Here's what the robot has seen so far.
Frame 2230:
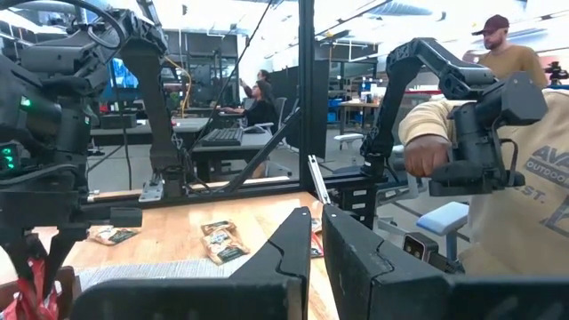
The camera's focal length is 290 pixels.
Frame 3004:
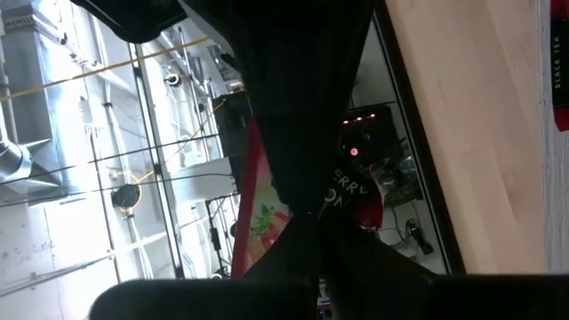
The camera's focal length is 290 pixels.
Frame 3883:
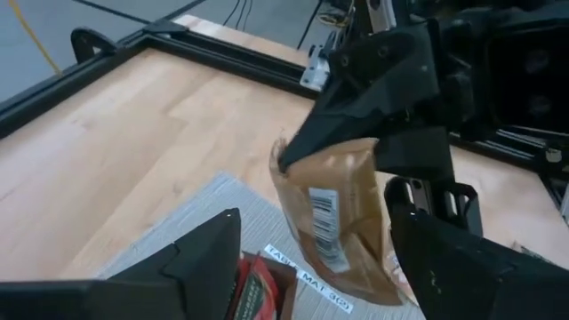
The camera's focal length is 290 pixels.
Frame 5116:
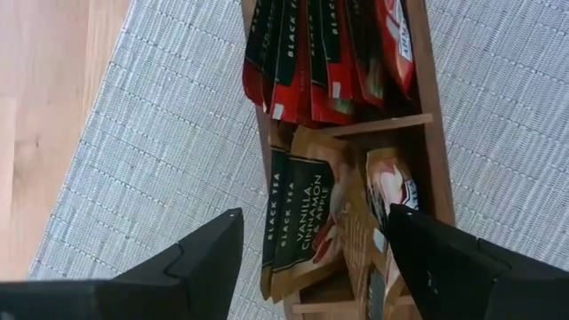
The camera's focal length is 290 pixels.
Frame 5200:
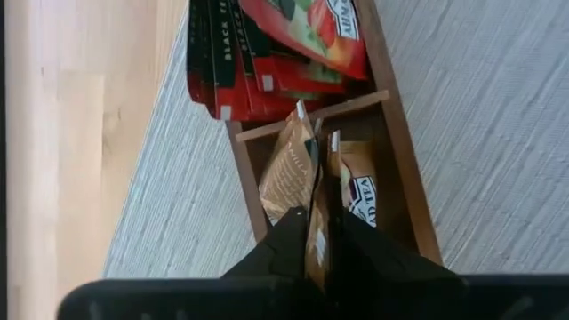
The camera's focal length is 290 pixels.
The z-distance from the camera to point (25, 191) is 25.4 cm.
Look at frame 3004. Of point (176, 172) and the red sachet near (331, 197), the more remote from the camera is point (176, 172).
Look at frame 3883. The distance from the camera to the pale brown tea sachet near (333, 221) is 11.2 cm.
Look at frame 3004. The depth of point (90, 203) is 290.3 cm.
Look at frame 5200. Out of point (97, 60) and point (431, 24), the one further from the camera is point (97, 60).
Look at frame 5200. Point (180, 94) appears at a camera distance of 20.0 cm.
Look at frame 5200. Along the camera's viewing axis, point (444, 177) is 15.5 cm out.
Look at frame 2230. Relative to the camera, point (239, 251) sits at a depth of 50.6 cm.
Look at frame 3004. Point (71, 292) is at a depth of 251.8 cm.
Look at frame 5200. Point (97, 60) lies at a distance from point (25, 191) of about 14.1 cm.
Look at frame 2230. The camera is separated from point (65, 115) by 30.2 cm.
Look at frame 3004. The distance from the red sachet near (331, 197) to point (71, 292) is 328.8 cm.
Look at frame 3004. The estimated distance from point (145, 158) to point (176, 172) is 40.8 cm.
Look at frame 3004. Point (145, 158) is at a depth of 357.2 cm.
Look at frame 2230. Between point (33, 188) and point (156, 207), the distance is 45.4 cm.
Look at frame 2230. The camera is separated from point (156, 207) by 71.2 cm.
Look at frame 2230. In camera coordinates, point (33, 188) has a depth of 27.3 cm.
